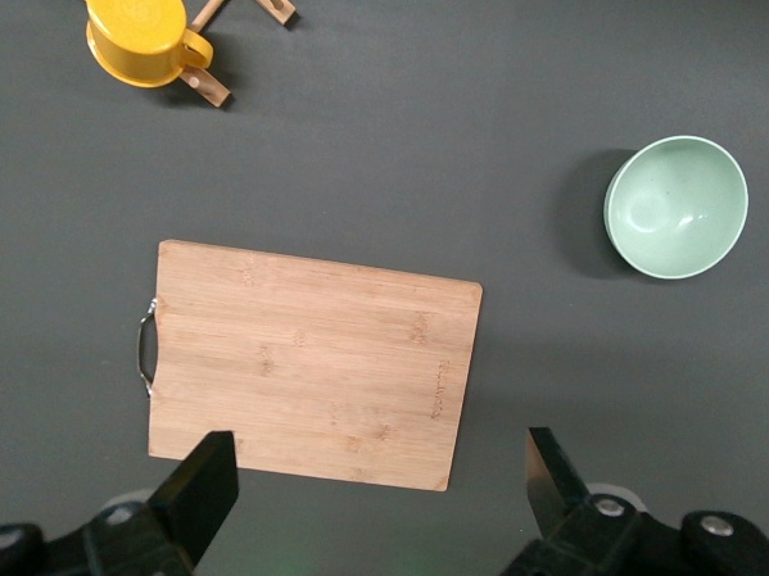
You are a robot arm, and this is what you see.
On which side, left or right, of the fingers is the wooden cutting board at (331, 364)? Left.
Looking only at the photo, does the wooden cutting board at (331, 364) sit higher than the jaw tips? Yes.
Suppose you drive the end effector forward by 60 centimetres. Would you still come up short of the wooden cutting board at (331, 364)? No.
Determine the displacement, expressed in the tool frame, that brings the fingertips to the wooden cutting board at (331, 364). Left 7.8 centimetres, down 6.6 centimetres and forward 35.6 centimetres.
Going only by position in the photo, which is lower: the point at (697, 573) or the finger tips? The point at (697, 573).
